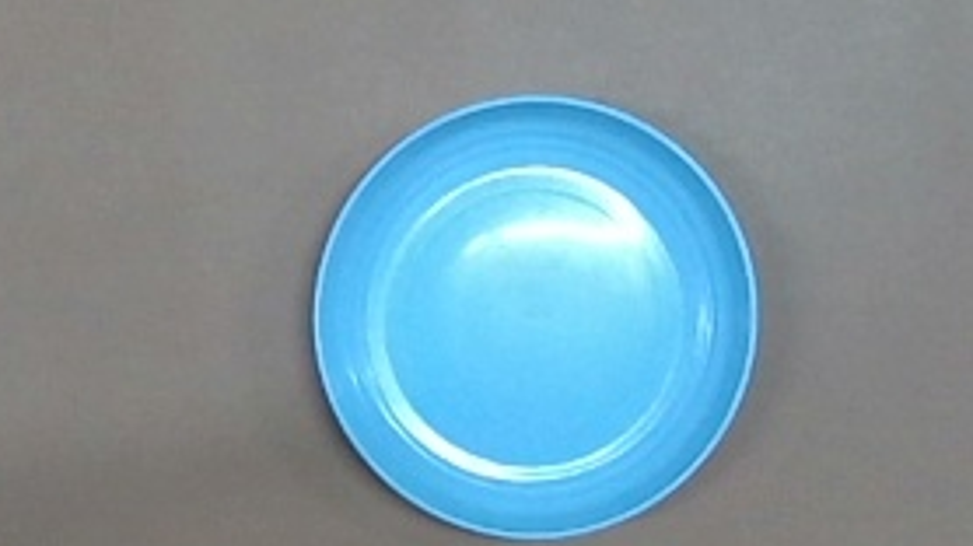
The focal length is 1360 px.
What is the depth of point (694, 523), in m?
0.63
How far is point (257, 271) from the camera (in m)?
0.63
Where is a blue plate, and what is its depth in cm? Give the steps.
Position in the image: (533, 299)
Endpoints: (316, 318), (754, 318)
Size in the image = 754 - 316 = 438 px
True size: about 19.5 cm
Distance = focal length * true size / size in the image = 1360 * 19.5 / 438 = 60.5 cm
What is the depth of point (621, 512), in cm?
61.1
